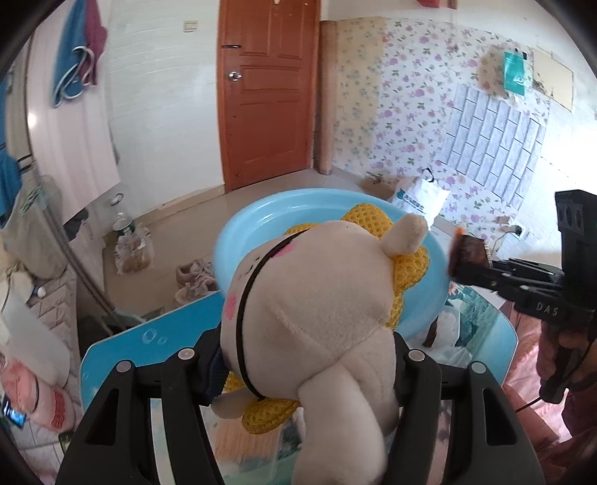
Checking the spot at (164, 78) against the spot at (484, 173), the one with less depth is the spot at (164, 78).
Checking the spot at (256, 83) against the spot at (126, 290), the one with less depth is the spot at (126, 290).
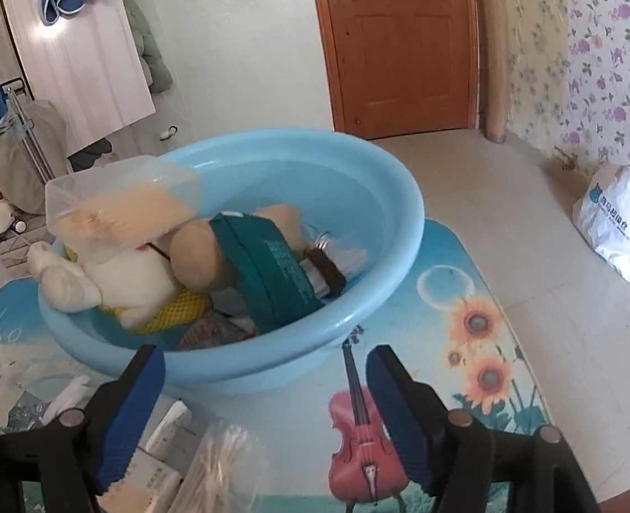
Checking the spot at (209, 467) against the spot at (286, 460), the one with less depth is the spot at (209, 467).
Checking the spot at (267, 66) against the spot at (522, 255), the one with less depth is the spot at (522, 255).
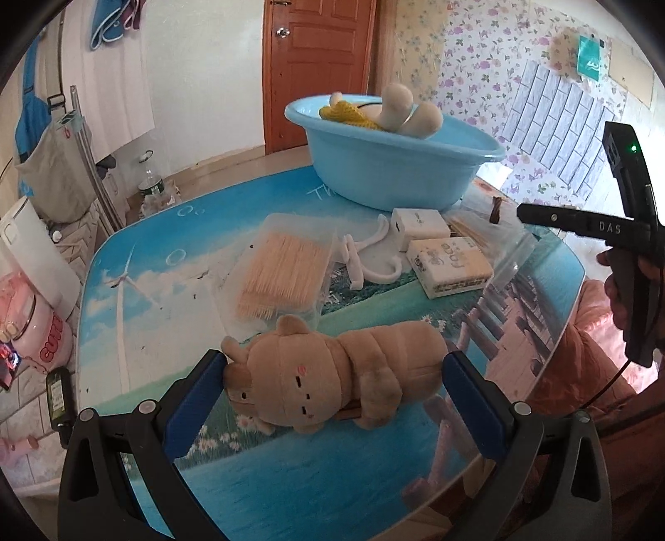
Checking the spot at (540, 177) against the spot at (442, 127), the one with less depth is the spot at (442, 127).
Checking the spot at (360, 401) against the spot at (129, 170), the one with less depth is the spot at (360, 401).
